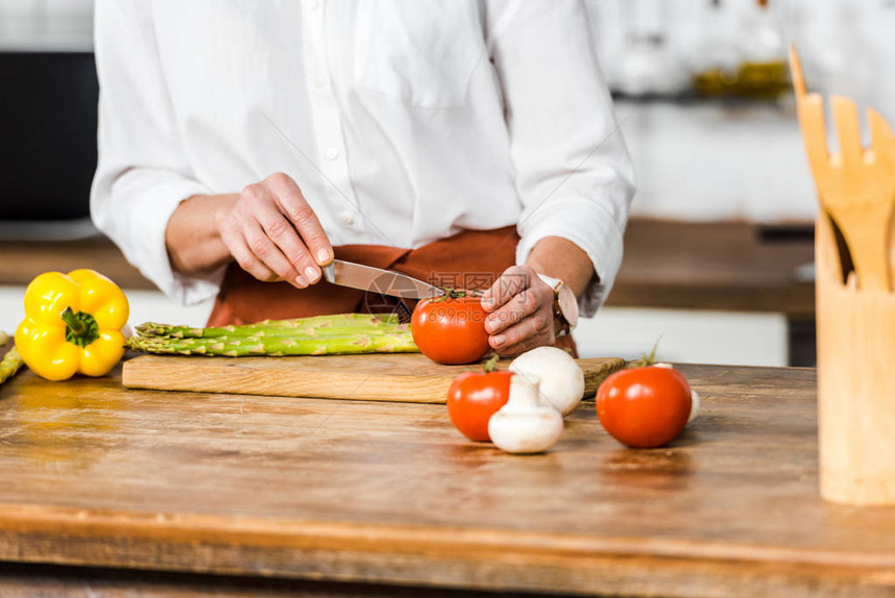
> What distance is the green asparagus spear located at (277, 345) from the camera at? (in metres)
1.173 metres.
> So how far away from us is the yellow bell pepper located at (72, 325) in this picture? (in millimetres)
1167 millimetres.
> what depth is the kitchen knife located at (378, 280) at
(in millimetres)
1201 millimetres.
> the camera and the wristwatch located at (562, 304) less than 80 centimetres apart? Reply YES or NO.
NO.
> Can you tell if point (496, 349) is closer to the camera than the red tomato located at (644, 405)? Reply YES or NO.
NO.
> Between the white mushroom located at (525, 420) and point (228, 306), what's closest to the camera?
The white mushroom located at (525, 420).
